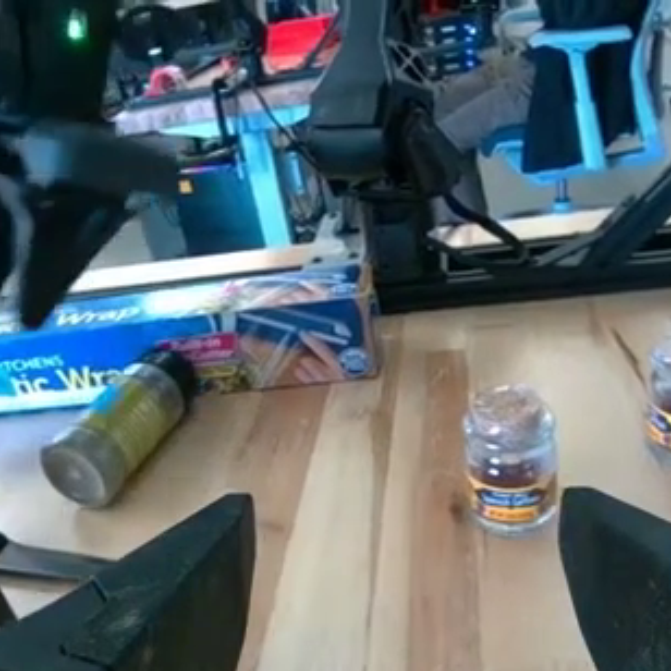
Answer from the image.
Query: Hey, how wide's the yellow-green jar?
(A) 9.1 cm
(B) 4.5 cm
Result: (B)
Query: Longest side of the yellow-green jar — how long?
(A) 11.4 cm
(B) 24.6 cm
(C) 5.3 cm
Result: (A)
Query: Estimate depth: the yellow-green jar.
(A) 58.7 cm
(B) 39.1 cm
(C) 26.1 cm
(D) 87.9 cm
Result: (B)
